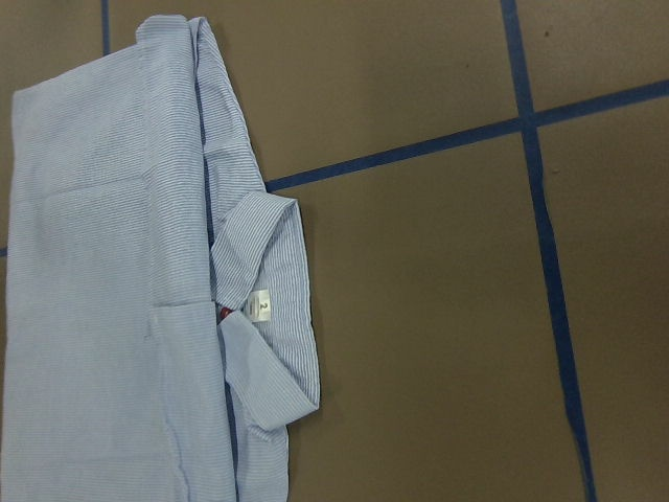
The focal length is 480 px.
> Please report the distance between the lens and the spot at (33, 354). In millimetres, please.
approx. 500 mm
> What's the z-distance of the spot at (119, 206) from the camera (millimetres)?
approx. 476 mm
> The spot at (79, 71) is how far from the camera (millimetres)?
approx. 524 mm
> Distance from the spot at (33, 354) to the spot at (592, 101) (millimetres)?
approx. 554 mm
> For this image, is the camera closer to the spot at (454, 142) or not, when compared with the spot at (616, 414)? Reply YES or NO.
NO
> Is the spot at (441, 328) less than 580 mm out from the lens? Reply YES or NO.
YES
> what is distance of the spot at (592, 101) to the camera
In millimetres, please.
approx. 315 mm
